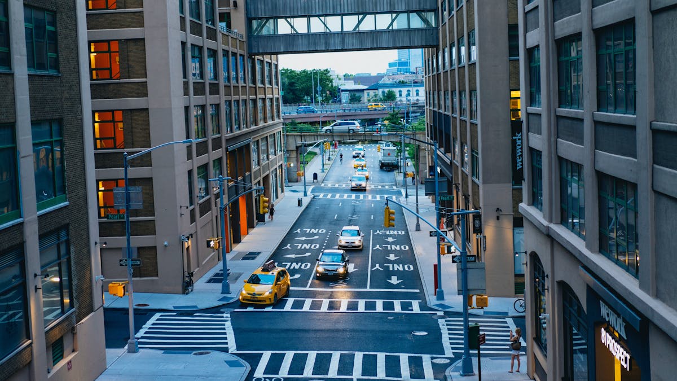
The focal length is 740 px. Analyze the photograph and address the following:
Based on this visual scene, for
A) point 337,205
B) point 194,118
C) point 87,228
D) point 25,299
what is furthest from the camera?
point 337,205

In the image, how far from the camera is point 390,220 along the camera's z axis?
131ft

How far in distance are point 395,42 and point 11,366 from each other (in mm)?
49012

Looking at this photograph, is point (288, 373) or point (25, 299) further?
point (288, 373)

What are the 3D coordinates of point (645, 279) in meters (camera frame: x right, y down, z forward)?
(6.54, 1.90, 15.82)

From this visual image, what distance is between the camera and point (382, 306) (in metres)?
39.2

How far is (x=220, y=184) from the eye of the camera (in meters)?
44.3

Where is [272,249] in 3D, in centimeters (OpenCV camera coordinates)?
(-492, 443, 5559)

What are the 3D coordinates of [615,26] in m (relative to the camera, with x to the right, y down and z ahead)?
(6.62, -3.91, 17.73)

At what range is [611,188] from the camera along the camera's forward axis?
1856 centimetres

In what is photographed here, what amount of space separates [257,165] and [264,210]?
45.1 ft

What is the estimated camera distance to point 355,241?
55.0 metres

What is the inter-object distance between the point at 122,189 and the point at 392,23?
3765 centimetres

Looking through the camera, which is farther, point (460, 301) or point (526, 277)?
point (460, 301)

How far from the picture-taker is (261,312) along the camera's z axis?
125ft

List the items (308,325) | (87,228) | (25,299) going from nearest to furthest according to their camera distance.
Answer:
(25,299), (87,228), (308,325)

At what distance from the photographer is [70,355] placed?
88.0ft

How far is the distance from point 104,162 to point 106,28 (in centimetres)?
738

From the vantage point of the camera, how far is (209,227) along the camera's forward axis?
50.1 metres

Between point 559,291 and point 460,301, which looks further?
point 460,301

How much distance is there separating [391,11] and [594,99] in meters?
47.4

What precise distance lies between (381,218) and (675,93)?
56.7 metres

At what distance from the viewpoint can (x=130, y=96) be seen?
135ft
